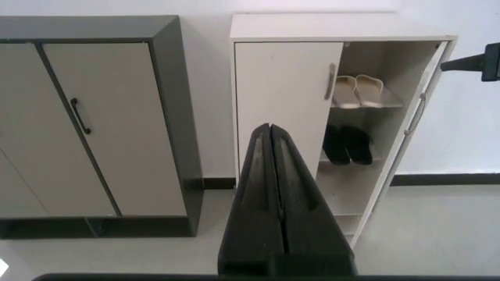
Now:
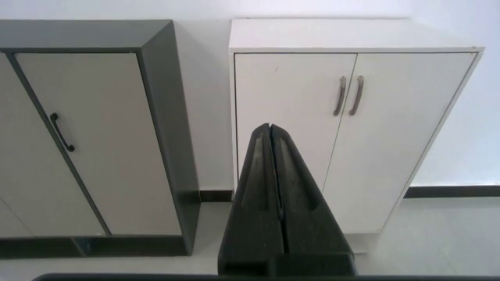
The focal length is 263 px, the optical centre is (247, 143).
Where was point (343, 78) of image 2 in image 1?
[332, 65]
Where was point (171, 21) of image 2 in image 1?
[177, 17]
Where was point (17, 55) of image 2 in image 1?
[44, 46]
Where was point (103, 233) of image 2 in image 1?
[114, 214]
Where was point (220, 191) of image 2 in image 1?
[223, 178]
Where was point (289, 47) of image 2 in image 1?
[282, 37]
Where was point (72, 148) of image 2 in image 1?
[88, 131]
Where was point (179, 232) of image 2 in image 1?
[184, 214]
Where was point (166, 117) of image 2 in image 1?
[173, 103]
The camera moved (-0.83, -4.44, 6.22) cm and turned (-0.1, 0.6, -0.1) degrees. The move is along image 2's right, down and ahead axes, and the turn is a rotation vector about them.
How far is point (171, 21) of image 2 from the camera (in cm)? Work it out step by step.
In image 1: (177, 17)
Lens distortion: small
With the camera's turn undone = (177, 17) rotated by (0.1, -0.6, 0.1) degrees = (174, 16)
Disparity in y = 16 - 21 = -5 px, too small to triangulate
Depth ≈ 66.3 cm
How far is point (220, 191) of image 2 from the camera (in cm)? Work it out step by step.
In image 1: (223, 178)
Lens distortion: small
With the camera's turn undone = (223, 178) rotated by (0.1, -0.6, 0.1) degrees = (220, 178)
Disparity in y = 178 - 191 = -13 px
Pixels from centre = 178 - 143 = 35 px
Depth = (focal length · move down - pixels from centre · move ahead) / disparity = (263 · (-4.44) - 35 · 6.22) / (-13) = (-1167.72 - 217.7) / (-13) = -1385.42 / (-13) = 106.6 cm
